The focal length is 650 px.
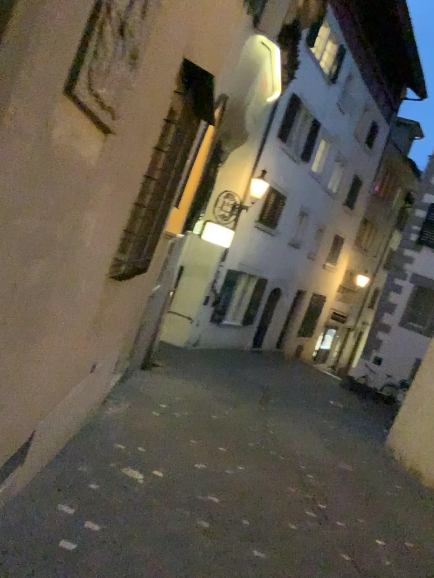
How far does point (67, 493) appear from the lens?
4.08 metres

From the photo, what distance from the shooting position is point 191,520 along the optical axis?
453cm

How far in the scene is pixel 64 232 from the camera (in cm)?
274

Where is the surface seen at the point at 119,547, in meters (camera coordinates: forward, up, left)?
(3.60, -1.41, 0.53)

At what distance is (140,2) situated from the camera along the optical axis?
2.42 meters

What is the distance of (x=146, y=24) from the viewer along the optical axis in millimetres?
2757

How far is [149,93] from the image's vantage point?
3.51 meters

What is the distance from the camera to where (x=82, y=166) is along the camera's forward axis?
2633 millimetres

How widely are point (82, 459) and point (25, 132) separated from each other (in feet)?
11.4

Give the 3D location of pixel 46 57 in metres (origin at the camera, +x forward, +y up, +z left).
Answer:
(1.76, 0.64, 0.47)

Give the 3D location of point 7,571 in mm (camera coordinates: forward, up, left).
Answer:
(2855, -1218, 903)

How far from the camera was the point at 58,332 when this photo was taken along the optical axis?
3.41 metres

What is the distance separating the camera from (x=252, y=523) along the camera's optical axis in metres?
5.00

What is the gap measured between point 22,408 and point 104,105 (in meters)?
1.63
